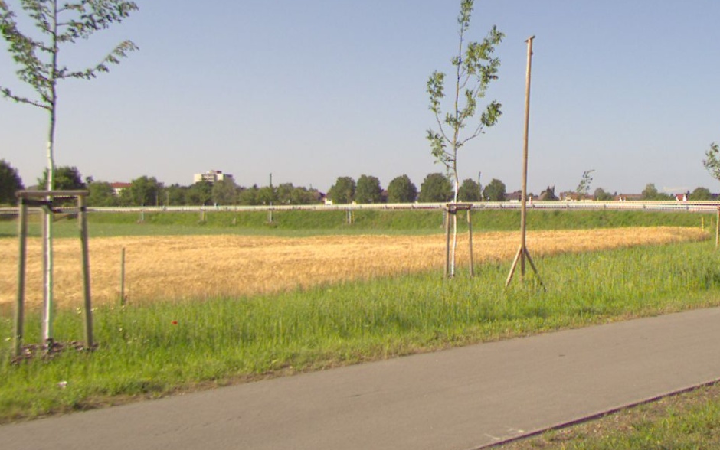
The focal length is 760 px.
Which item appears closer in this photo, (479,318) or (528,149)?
(479,318)

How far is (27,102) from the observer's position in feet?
29.1

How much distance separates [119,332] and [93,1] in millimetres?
3735

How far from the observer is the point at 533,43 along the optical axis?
1334 centimetres

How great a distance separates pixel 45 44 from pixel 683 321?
8.71m

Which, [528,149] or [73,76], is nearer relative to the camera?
[73,76]

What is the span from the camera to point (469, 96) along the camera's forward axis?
55.9ft

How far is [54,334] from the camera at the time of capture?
9.17 m

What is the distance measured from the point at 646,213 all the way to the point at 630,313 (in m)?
50.5

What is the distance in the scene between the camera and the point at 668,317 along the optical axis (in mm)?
10591

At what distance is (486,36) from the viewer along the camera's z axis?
1762 cm

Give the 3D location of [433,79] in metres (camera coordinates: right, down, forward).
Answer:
(1.73, -3.24, 17.39)

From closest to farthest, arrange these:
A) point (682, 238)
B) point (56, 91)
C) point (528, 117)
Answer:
1. point (56, 91)
2. point (528, 117)
3. point (682, 238)

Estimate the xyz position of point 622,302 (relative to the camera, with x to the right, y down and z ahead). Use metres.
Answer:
(4.17, 1.19, 11.70)

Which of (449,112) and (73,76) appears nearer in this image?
(73,76)

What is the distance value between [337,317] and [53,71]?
4.62 metres

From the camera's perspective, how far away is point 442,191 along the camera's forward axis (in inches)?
2852

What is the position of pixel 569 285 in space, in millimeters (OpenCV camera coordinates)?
(3922, 1100, 13846)

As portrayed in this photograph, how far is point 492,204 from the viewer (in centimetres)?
7313

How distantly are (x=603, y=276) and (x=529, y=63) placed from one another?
444cm

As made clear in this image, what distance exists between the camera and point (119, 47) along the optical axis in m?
8.71

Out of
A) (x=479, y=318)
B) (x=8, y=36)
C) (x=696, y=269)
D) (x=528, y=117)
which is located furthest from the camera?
(x=696, y=269)

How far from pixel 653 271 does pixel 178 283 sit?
9.79m
